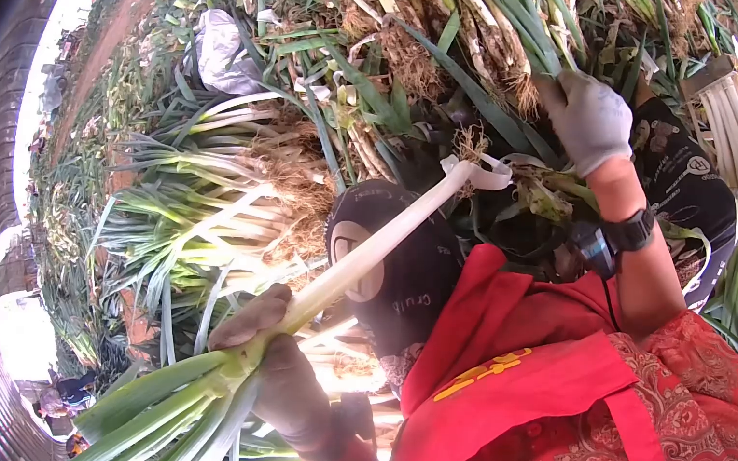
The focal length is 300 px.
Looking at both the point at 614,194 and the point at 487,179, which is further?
the point at 487,179

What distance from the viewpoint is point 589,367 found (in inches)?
6.76

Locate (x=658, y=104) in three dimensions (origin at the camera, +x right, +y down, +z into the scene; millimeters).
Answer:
(611, -297, 362)

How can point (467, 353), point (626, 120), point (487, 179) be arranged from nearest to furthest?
point (626, 120)
point (467, 353)
point (487, 179)

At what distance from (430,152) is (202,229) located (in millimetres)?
589

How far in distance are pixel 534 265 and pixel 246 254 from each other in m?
0.664

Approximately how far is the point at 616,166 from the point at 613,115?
5.0 cm

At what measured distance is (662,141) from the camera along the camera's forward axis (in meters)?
0.320

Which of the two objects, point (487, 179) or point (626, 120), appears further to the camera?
point (487, 179)

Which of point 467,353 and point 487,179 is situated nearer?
point 467,353

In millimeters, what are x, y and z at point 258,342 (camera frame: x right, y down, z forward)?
(-82, 80, 195)

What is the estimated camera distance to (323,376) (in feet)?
2.258

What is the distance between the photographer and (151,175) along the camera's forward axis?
0.719 m

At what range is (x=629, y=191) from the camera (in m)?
0.197

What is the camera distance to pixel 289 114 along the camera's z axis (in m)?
0.748

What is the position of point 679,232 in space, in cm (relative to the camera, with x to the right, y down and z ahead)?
(43.4, -0.8, 24.3)

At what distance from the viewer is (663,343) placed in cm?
16.5

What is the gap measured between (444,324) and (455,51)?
1.641 feet

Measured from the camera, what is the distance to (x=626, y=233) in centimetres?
20.9

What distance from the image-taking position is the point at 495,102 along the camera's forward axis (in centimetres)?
46.4

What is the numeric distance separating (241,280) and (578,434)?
803mm

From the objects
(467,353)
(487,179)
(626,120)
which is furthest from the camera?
(487,179)

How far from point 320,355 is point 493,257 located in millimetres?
538
